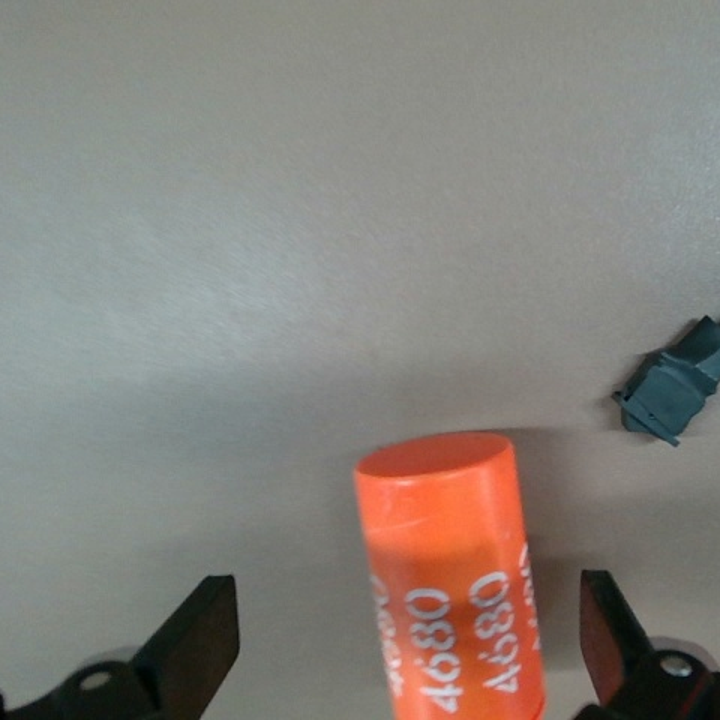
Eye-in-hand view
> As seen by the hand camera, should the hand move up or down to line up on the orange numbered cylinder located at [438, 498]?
Up
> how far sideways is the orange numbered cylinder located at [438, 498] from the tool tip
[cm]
0.8 cm to the right
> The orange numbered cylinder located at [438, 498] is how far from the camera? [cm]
~15.1 cm
